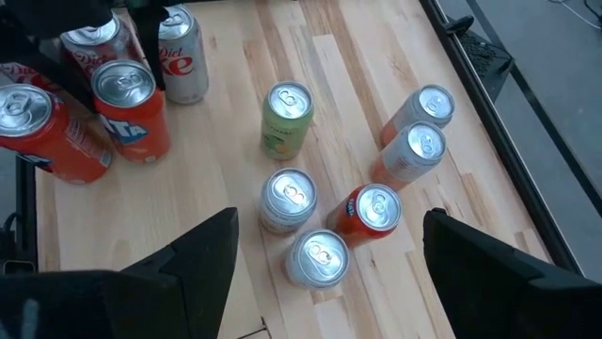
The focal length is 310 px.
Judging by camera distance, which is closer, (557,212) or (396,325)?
(396,325)

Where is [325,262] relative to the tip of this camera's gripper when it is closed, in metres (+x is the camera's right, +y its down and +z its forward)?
(0.011, 0.077, 0.207)

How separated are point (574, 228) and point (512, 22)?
1470 mm

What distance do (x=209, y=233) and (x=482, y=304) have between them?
0.235ft

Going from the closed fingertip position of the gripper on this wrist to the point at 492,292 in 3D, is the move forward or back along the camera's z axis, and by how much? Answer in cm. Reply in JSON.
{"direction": "back", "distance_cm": 3.7}

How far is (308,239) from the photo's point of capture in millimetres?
322

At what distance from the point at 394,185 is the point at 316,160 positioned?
128 mm

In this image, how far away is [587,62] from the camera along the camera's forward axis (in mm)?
2116

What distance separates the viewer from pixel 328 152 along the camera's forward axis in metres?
0.50

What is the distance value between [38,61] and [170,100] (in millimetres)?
191

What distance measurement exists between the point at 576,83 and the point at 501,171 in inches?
85.83

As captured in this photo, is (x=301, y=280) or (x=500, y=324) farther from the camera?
(x=301, y=280)

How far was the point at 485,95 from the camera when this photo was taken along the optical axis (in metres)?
0.58

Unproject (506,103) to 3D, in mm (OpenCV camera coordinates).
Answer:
(1245, -419, 1860)

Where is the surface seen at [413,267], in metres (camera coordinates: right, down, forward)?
(0.162, 0.146, 0.453)

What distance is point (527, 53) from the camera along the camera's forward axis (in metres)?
2.05

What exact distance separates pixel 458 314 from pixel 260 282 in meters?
0.36

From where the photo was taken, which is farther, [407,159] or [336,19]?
[336,19]

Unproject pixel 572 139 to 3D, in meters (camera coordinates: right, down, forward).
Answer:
(1.645, -0.191, 1.845)

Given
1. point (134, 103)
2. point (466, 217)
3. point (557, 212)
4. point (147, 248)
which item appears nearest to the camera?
point (134, 103)

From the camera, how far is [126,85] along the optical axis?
0.952ft

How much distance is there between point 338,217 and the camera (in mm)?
390

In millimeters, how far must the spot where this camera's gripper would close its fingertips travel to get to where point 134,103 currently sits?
263

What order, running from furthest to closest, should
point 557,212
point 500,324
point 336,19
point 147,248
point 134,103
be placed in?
point 557,212 → point 336,19 → point 147,248 → point 134,103 → point 500,324

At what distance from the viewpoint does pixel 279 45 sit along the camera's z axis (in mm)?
554

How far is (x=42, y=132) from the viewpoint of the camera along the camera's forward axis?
10.89 inches

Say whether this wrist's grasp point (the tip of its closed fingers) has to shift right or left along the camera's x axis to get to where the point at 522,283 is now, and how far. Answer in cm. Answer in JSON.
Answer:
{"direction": "right", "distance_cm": 3.6}
